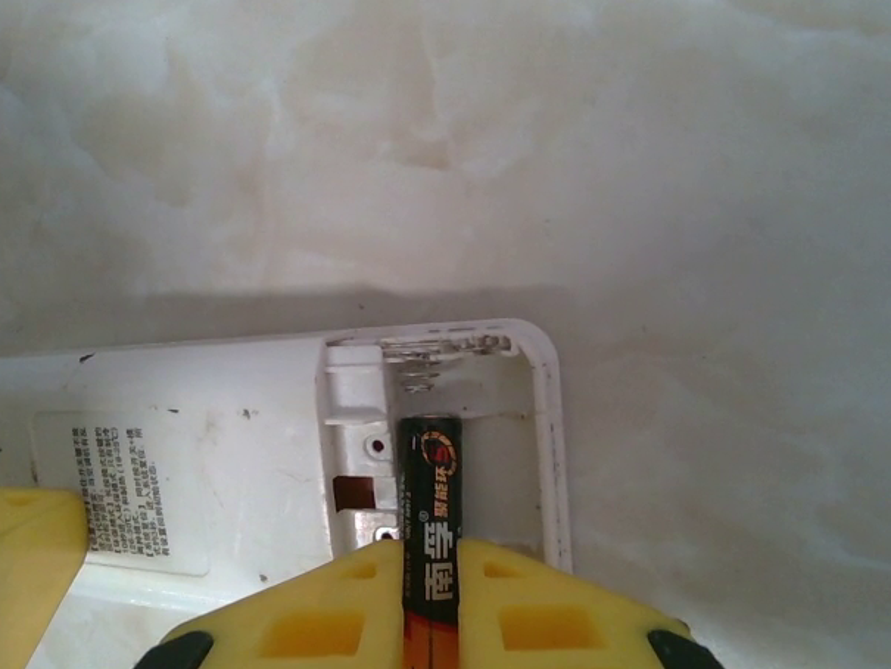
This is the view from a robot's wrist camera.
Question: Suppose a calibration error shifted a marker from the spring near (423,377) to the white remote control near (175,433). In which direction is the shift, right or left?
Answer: Left

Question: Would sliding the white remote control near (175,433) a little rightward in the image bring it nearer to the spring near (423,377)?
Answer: Yes

